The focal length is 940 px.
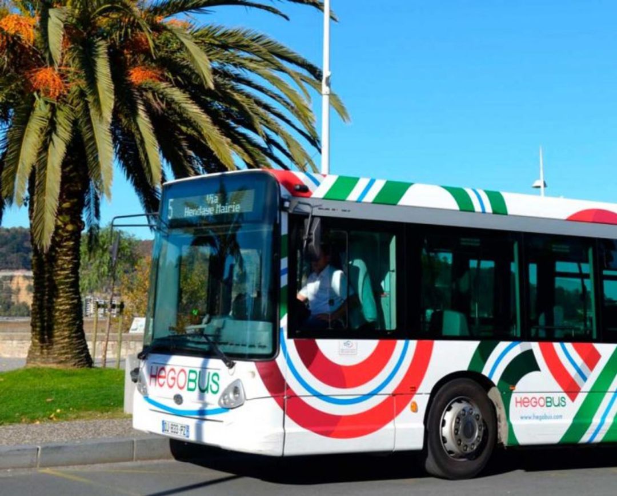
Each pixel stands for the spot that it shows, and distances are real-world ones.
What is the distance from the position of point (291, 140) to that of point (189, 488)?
948 cm

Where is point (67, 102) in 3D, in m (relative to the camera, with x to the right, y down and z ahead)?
(-3.92, -2.37, 15.34)

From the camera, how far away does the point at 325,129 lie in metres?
17.3

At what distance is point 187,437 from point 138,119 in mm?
7235

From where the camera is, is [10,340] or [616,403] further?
[10,340]

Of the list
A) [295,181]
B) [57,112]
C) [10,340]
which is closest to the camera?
[295,181]

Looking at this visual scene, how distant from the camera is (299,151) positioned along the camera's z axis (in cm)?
1717

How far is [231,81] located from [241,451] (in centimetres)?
1011

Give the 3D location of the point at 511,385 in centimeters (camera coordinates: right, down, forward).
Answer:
(215, 145, 999)

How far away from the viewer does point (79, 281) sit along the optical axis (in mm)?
17484

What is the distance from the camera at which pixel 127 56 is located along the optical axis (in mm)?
16000

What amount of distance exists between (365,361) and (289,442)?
1.14m

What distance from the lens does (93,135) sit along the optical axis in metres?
14.9

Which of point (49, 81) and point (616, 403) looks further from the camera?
point (49, 81)

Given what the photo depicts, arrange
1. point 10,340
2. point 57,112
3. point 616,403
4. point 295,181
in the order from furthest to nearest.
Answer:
point 10,340
point 57,112
point 616,403
point 295,181

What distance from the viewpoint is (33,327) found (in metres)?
17.5

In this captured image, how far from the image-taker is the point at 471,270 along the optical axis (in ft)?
32.7

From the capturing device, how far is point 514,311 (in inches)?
400

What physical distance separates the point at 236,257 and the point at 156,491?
2254 millimetres

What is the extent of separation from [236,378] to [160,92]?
8104 millimetres

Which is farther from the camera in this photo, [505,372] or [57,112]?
[57,112]

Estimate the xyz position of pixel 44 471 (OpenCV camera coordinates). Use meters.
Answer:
(-2.63, 2.23, 9.41)

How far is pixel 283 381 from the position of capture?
8531 millimetres
